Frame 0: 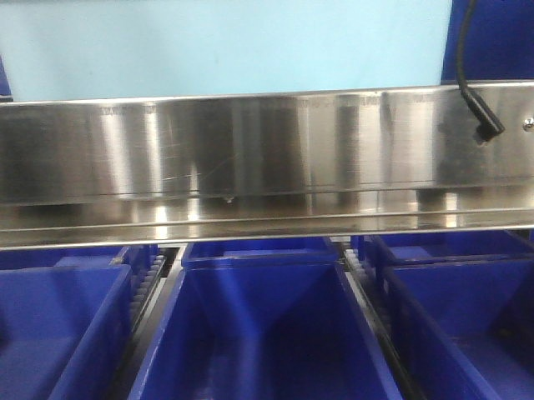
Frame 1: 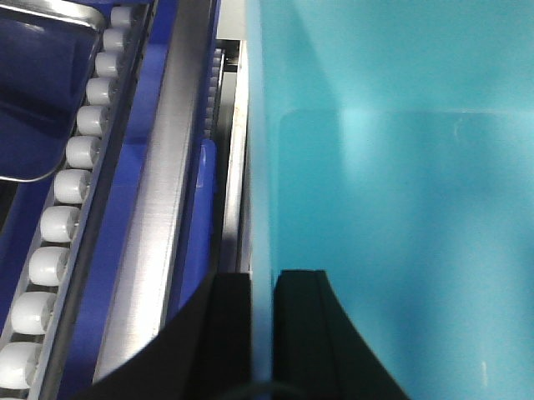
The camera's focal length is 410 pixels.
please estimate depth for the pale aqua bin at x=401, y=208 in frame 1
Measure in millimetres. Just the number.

203

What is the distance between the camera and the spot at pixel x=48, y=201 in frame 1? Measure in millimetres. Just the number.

361

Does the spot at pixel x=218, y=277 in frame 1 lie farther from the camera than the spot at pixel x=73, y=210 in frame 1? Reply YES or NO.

NO

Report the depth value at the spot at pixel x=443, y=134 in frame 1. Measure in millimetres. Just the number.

215

